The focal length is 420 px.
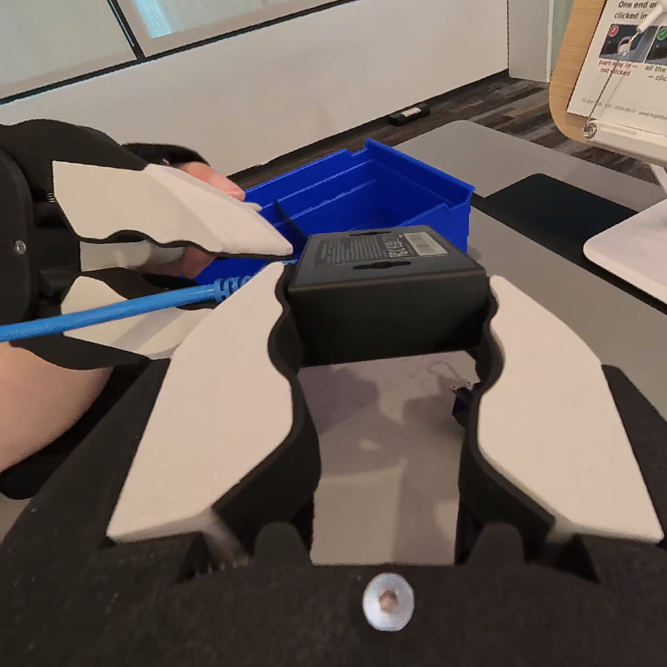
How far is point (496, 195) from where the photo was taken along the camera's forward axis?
0.54m

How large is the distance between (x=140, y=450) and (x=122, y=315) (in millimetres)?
91

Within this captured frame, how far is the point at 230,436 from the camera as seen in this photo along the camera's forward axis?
7.7 cm

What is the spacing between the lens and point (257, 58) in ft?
8.18

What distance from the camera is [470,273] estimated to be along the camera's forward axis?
4.25 inches

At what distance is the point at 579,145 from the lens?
201.3 cm

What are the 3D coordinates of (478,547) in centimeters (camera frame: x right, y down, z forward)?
(2.0, 2.9, 5.7)

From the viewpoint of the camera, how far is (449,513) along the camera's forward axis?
0.929ft

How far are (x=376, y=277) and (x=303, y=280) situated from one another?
20 millimetres

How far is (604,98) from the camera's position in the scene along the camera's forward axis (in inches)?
12.00

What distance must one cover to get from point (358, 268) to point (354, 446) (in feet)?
0.80

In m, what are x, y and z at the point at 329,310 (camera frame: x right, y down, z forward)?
(0.000, -0.007, 0.115)

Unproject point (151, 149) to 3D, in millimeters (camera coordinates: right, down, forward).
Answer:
(-69, -72, 172)

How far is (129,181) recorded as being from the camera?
154mm

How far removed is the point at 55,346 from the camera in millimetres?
188
